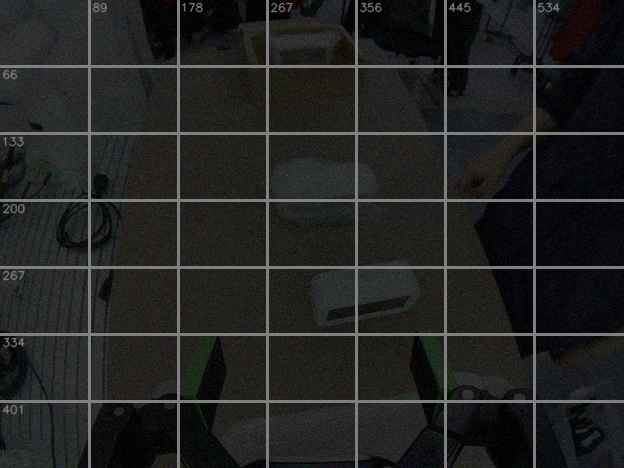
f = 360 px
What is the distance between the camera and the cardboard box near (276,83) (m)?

0.671m.

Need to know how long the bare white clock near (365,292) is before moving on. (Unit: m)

0.136m.

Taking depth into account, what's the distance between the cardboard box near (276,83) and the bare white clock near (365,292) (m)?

0.477m.

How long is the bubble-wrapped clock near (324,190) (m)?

0.154m.

